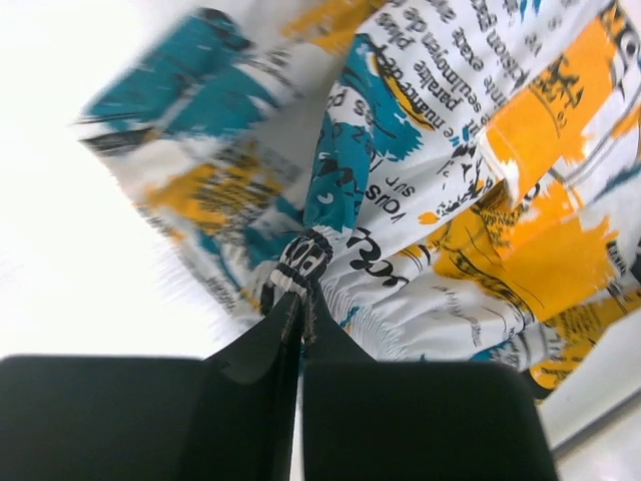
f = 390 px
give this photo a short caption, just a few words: gripper holding crumpled printed fabric
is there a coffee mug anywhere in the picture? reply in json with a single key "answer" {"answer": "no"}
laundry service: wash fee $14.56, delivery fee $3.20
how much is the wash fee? the wash fee is $14.56.
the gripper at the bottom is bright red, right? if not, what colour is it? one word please black
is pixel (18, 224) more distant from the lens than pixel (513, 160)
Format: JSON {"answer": false}
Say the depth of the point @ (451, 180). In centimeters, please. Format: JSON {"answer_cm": 19.1}
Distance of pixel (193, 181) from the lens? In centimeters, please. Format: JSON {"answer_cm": 18.5}
